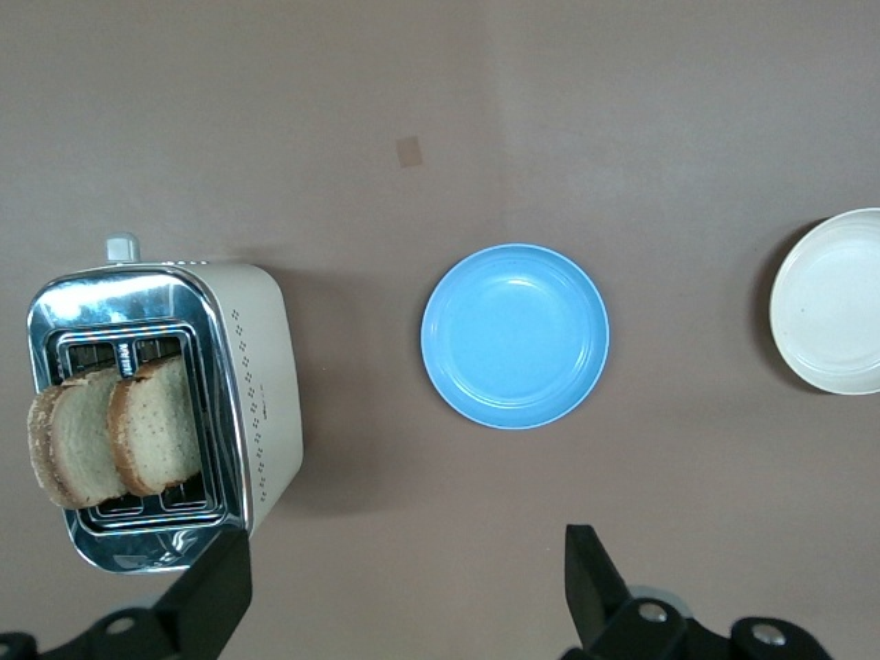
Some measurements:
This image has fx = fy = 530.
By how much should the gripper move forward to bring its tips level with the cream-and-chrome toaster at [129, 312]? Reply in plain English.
The axial distance from the jaws to the cream-and-chrome toaster at [129, 312] is 24.0 cm.
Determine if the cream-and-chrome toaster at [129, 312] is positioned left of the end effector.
Yes
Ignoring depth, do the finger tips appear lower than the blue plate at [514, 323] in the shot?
Yes.
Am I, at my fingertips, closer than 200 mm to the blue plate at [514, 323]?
No
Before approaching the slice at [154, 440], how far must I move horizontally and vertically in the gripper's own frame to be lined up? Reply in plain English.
The sideways and vertical offset from the gripper's axis to the slice at [154, 440] is 20.8 cm to the left and 3.7 cm down.
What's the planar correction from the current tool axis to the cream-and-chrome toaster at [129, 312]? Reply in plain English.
The in-plane displacement from the gripper axis to the cream-and-chrome toaster at [129, 312] amounts to 22.7 cm to the left and 5.9 cm up.
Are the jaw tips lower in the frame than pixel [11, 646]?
No.
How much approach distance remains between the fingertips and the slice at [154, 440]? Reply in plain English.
To be level with the slice at [154, 440], the gripper must still advance 23.1 cm.
